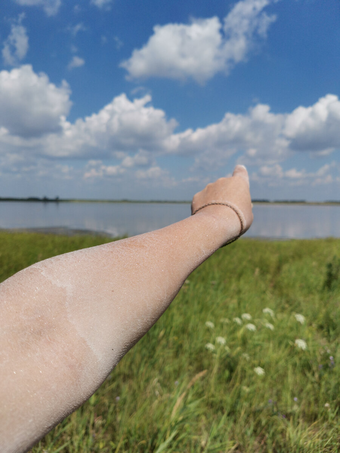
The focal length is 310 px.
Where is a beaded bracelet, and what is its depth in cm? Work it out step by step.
Position in the image: (231, 208)
Opposite edges: (207, 203), (241, 232)
Apparent size = sqrt((241 - 207)**2 + (232 - 203)**2) = 45 px
True size ~ 6.0 cm
Depth = focal length * true size / apparent size = 310 * 6.0 / 45 = 41.3 cm
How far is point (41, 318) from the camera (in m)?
0.247
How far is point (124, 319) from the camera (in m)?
0.263
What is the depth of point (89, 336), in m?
0.250
